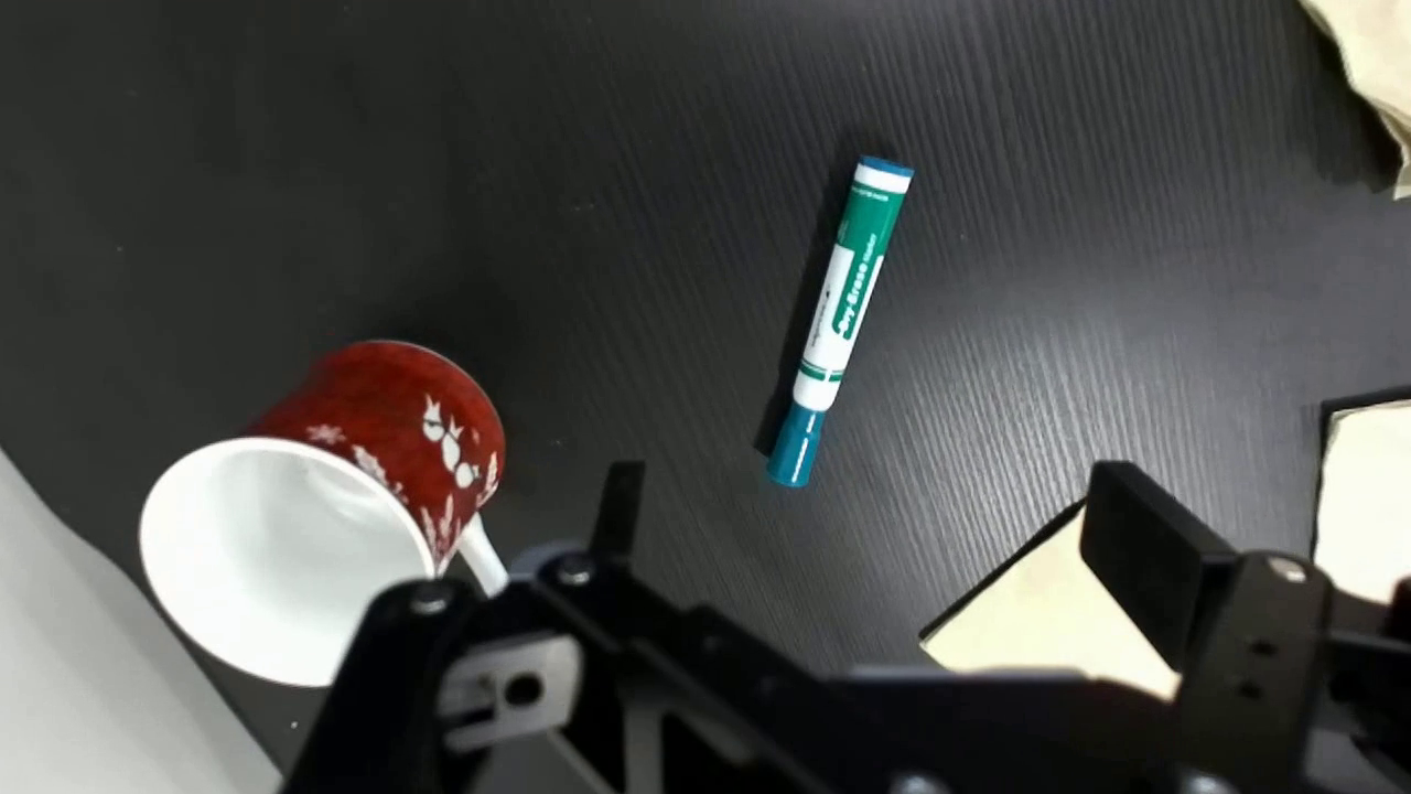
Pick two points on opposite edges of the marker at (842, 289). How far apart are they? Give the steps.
Real size ≈ 12.8 cm
Opposite edges: (777, 482), (887, 161)
Size in the image = √((887 − 777)² + (482 − 161)²) = 339 px
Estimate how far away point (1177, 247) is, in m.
0.298
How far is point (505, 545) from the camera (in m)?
0.356
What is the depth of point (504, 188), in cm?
29.4
